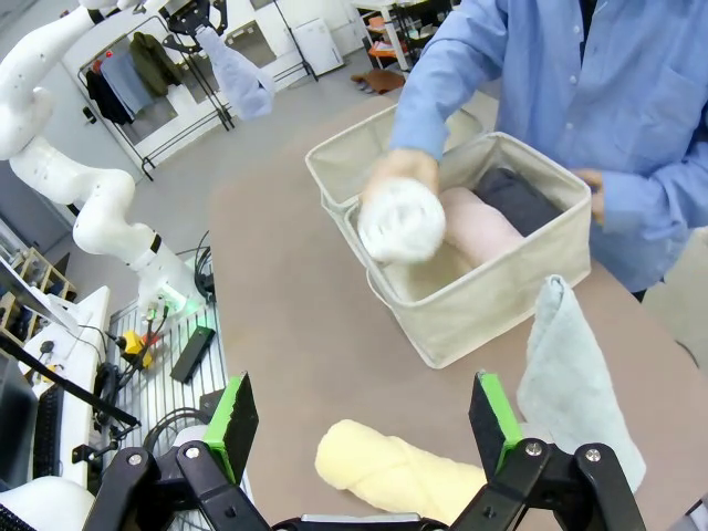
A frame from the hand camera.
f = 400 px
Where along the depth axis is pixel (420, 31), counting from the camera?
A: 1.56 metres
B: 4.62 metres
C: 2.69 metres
C
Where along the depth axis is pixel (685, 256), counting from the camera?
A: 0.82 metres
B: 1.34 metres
B
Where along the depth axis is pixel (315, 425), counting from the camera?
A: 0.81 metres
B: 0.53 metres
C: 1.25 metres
B
